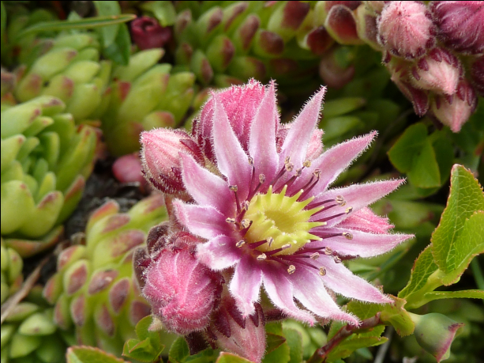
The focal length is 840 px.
**width of the pink petal at (230, 152)? A rough figure will do. Tell me briefly.**
Probably around 3 mm.

**Quick check: how far is the fuzzy flower bud at (181, 291) from the plant stem at (324, 354)? A rough figure will do. Tell me briefly.**
18 mm or so.

**What depth would a depth sensor at the camera report for the plant stem at (324, 354)? A rough figure will do. Tell me briefly.**
About 87 mm from the camera.

**longest dimension the pink petal at (230, 152)
A rough figure will do. Answer in a sentence.**
I'd guess 11 mm.

**Depth comparison between the fuzzy flower bud at (181, 291) and the green leaf at (76, 24): which is farther? Answer in a sentence.**
I'd go with the green leaf.

